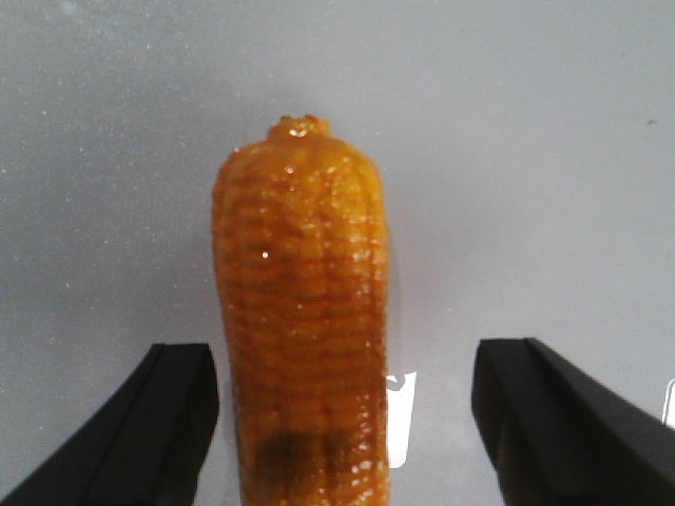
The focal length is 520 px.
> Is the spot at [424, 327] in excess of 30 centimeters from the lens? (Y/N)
N
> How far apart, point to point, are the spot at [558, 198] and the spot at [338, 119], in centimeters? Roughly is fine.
7 centimeters
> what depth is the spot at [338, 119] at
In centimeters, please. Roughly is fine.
15 centimeters
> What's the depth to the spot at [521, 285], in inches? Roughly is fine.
6 inches
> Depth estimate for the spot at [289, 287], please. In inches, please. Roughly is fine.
4 inches
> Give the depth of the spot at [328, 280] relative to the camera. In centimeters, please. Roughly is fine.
11 centimeters
